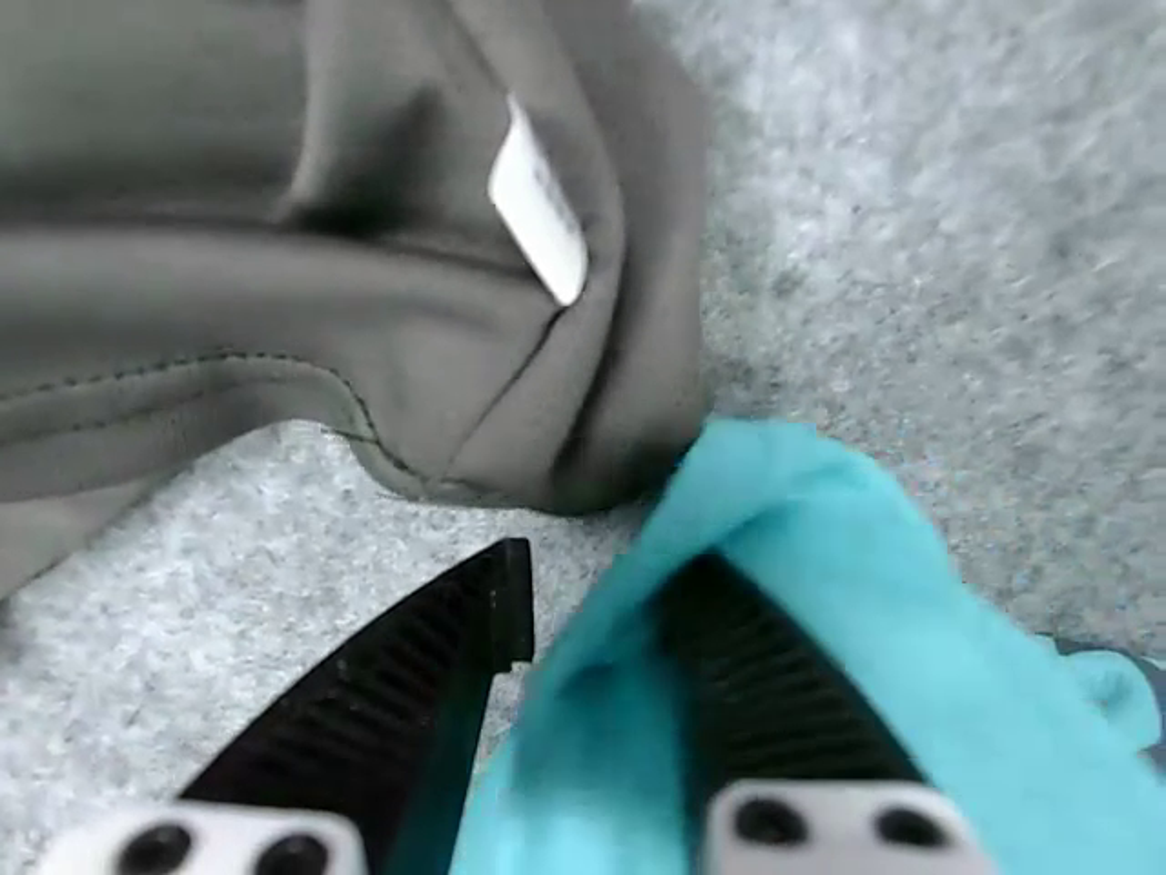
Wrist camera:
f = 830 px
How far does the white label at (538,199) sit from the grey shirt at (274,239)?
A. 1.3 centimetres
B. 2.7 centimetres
B
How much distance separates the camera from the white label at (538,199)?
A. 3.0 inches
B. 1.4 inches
A
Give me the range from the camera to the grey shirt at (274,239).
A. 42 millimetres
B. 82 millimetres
B
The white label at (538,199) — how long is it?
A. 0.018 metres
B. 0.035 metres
A
